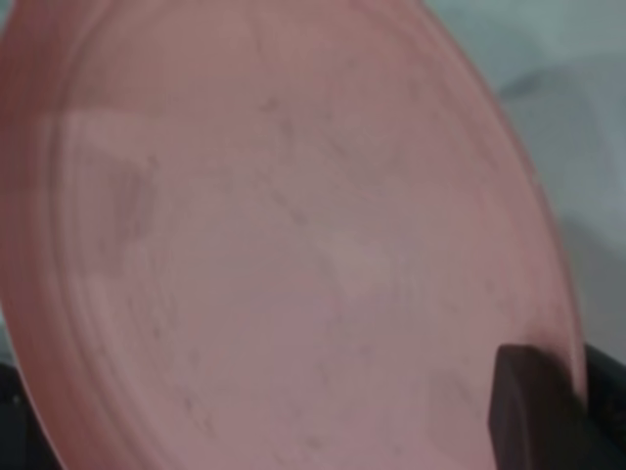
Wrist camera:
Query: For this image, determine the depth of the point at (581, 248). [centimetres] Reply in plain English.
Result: The range from the camera to the point at (581, 248) is 20.0 cm.
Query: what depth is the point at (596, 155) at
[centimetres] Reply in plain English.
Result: The estimated depth of the point at (596, 155) from the camera is 20.0 cm.
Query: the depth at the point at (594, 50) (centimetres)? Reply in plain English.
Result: The point at (594, 50) lies at roughly 20.6 cm from the camera.
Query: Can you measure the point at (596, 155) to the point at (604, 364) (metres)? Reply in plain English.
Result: The Euclidean distance from the point at (596, 155) to the point at (604, 364) measures 0.108 m.
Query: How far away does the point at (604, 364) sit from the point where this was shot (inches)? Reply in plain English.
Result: The depth of the point at (604, 364) is 4.5 in.
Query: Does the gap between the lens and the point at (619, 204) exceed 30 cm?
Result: Nope
